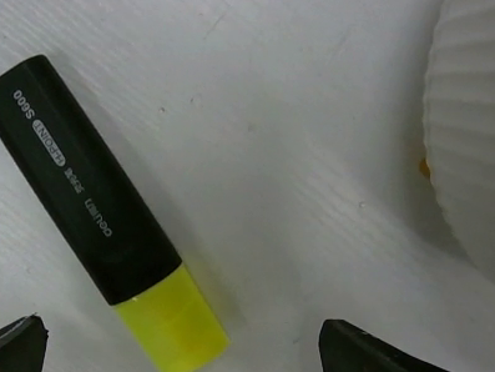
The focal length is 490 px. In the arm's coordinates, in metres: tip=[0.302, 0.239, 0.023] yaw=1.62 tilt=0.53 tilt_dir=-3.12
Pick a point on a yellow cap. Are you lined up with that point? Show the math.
Yellow cap: at (175, 325)
Spot straight below the gripper: (179, 323)
Gap right in the picture ≈ -0.002 m
Gap up in the picture ≈ 0.000 m
Picture right, in the arm's axes = (cos(yaw), sin(yaw)) = (cos(1.62), sin(1.62)) = (-0.049, 0.999)
Picture up, in the arm's axes = (-sin(yaw), cos(yaw)) = (-0.999, -0.049)
Move = gap right × picture right + gap up × picture up = -0.002 × (-0.049, 0.999) + 0.000 × (-0.999, -0.049) = (0.000, -0.002) m
Goal = tip + move = (0.302, 0.239) + (0.000, -0.002) = (0.302, 0.237) m
Length of the move = √(0.000² + (-0.002)²) = 0.002 m
Lined up (within 0.02 m)? 0.002 < 0.02, so yes
